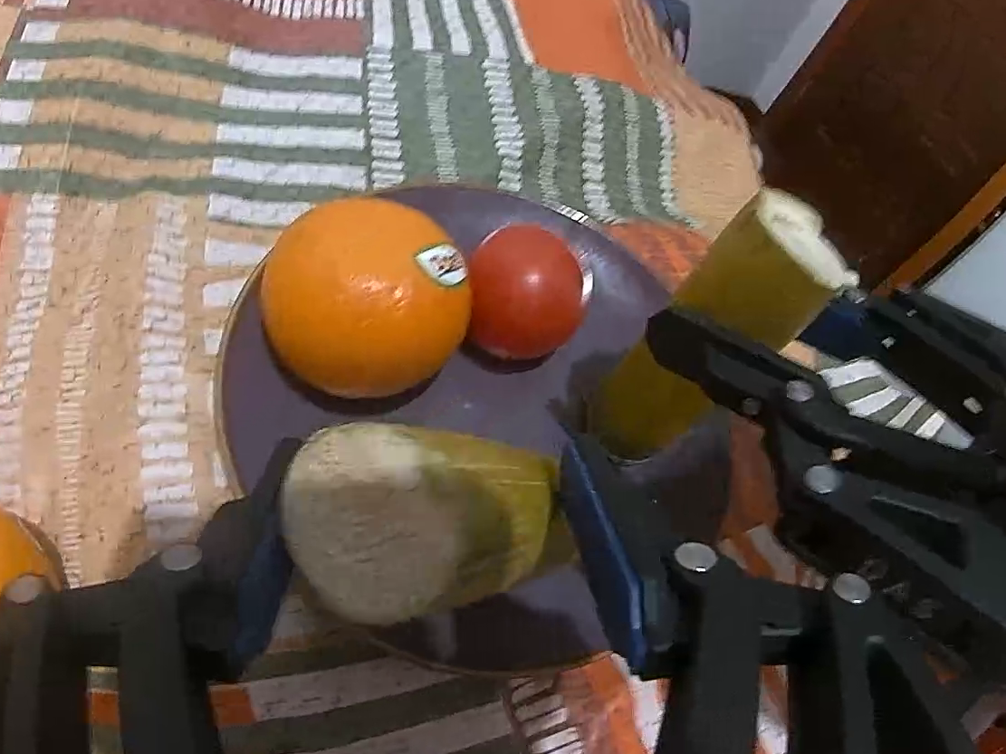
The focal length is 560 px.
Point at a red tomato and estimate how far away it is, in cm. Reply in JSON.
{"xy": [527, 281], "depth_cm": 18.9}
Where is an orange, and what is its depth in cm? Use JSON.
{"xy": [366, 290], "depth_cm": 15.6}
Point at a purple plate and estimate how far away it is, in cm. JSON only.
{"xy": [537, 625], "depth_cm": 15.1}
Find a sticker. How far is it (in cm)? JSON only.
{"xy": [441, 261], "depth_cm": 16.7}
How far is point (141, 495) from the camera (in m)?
0.145
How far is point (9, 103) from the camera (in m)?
0.191
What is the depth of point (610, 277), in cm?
24.2
